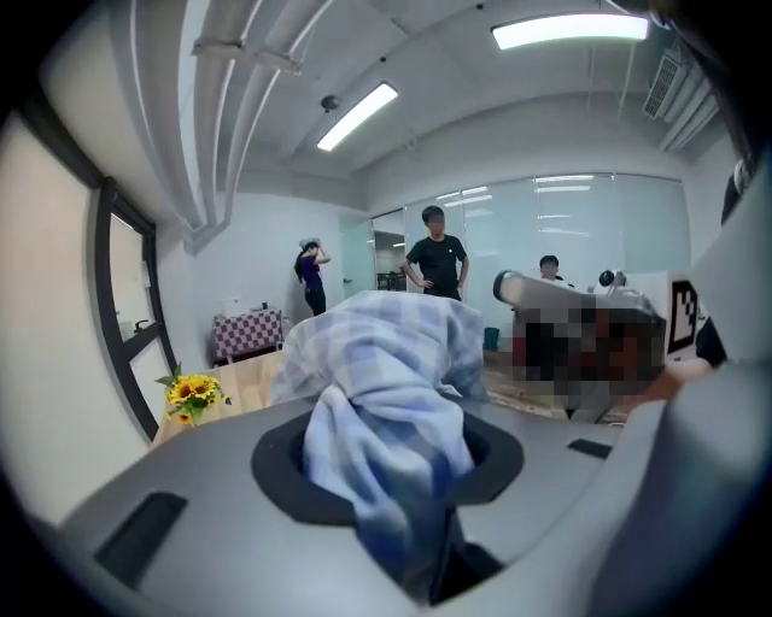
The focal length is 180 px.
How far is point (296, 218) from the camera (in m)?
2.682
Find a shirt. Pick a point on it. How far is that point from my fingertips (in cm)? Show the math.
Where the fingertips would meet: at (398, 389), depth ≈ 11.0 cm
Shirt: at (436, 258), depth ≈ 178.5 cm
Forward = object depth − fingertip depth = 178.5 − 11.0 = 167.5 cm
Right of the fingertips ≈ 49.9 cm
Down from the fingertips ≈ -54.1 cm
Total distance = √(forward² + right² + down²) = √(167.5² + 49.9² + (-54.1)²) = 183.0 cm
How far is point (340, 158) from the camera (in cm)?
278.6
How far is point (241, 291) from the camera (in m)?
2.259
